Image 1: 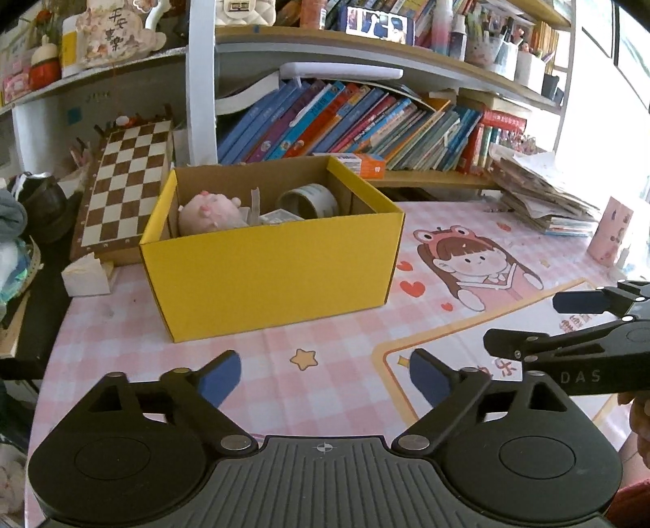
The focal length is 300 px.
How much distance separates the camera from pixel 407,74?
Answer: 66.0 cm
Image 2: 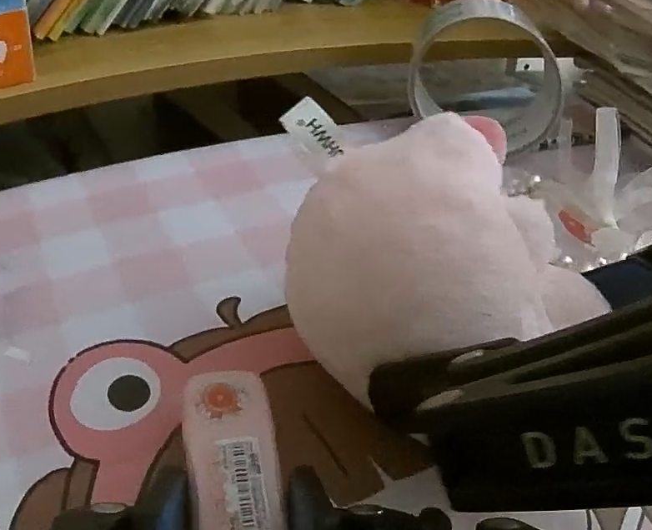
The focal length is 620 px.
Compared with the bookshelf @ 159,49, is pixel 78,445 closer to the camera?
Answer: yes
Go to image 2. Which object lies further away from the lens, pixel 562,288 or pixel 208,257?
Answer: pixel 208,257
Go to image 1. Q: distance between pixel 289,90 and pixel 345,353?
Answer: 49.2 cm
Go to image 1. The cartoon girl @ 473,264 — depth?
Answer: 44.4 cm
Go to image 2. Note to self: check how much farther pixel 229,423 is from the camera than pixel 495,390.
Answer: 6.2 cm
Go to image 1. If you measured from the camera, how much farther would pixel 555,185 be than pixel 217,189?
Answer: 10.7 cm
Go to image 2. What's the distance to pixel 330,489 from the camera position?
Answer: 16.9 cm
